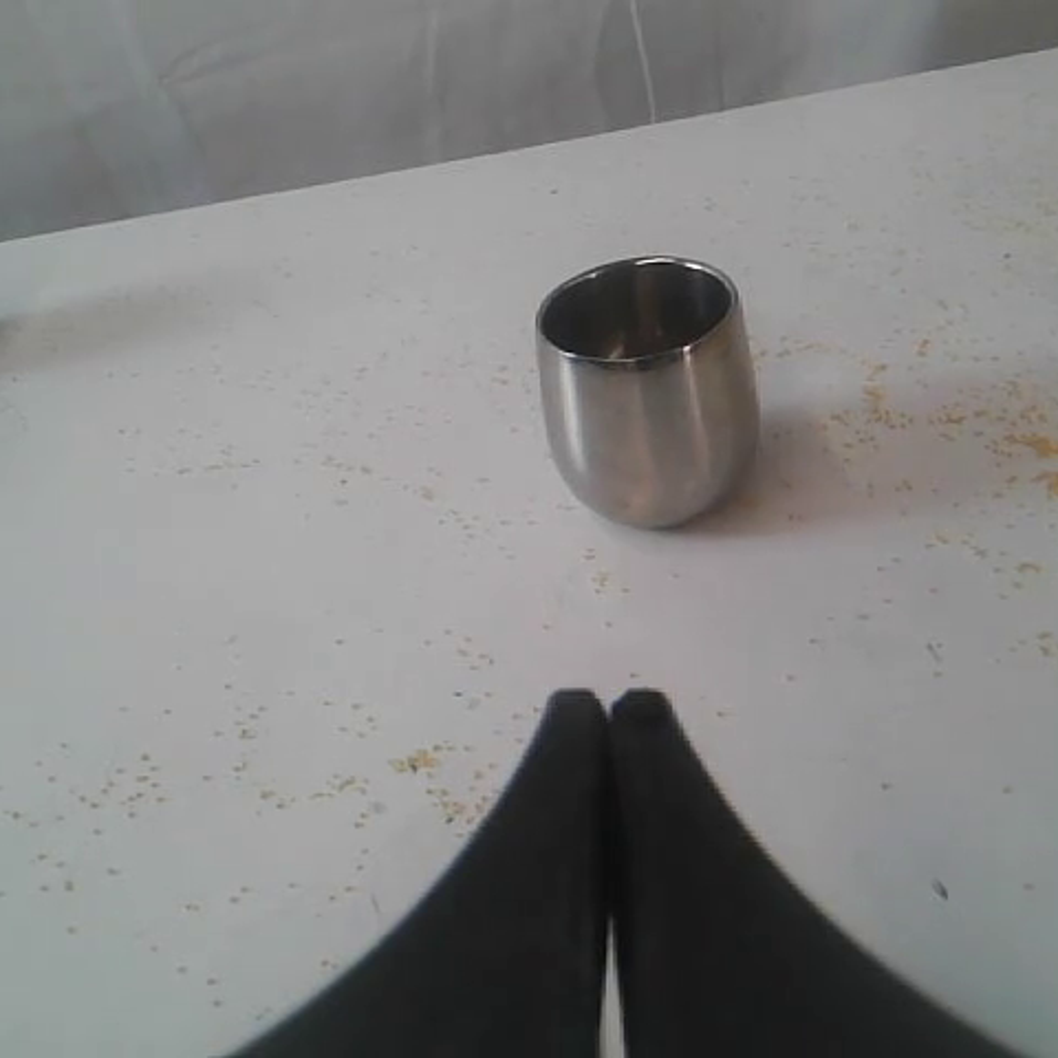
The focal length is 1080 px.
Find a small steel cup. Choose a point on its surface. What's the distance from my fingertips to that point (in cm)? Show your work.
Where the fingertips would meet: pixel (606, 769), depth ≈ 12.0 cm
Small steel cup: pixel (666, 325), depth ≈ 38.6 cm
Ahead = object depth − fingertip depth = 38.6 − 12.0 = 26.6 cm
Right of the fingertips ≈ 2.5 cm
Down from the fingertips ≈ -8.7 cm
Straight-line distance = √(ahead² + right² + down²) = √(26.6² + 2.5² + (-8.7)²) = 28.1 cm
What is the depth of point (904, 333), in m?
0.449
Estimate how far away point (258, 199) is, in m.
0.683
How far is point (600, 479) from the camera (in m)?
0.356
